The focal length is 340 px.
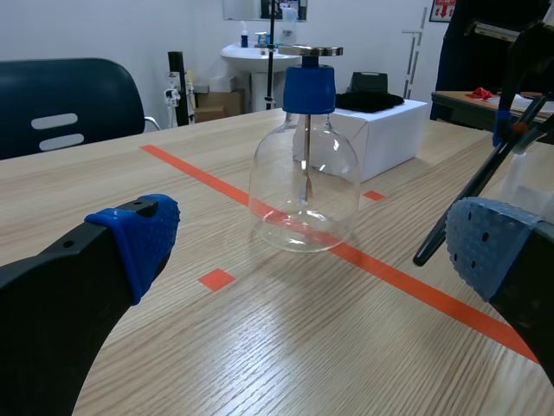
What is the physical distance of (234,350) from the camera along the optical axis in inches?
7.72

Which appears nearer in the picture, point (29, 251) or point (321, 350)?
point (321, 350)

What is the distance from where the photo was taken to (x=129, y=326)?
0.21m

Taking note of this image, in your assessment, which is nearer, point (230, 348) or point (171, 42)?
point (230, 348)

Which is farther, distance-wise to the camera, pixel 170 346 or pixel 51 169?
pixel 51 169

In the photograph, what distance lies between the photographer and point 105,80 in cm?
90.4

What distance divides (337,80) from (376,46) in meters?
0.38

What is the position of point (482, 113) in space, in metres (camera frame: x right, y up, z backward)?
(0.497, 0.245, -0.826)

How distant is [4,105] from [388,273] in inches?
35.47

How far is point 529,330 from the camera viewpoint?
0.265 ft

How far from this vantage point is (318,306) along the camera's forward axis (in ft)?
0.76

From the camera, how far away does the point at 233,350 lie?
19.6 cm

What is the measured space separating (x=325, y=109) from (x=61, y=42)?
192.7 cm

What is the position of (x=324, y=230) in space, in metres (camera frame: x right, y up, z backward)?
(0.034, -0.012, -0.265)

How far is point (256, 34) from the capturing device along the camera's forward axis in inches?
101.26

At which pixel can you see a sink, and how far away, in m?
(259, 54), 2.257 m

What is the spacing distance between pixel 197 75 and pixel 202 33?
0.964ft

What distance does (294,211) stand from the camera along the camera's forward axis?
0.849ft
